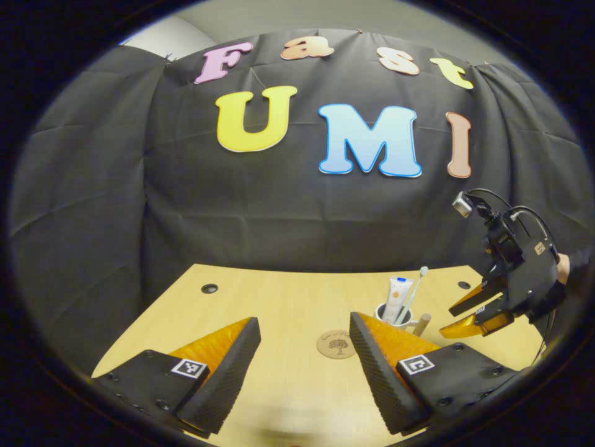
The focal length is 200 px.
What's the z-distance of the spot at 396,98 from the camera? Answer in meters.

about 0.601 m

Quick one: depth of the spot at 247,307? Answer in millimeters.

about 521 mm

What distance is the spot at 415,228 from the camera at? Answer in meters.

about 0.705 m

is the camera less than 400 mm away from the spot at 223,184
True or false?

false

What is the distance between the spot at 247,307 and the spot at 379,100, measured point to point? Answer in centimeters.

about 100.4 cm

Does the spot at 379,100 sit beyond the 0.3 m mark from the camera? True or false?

true

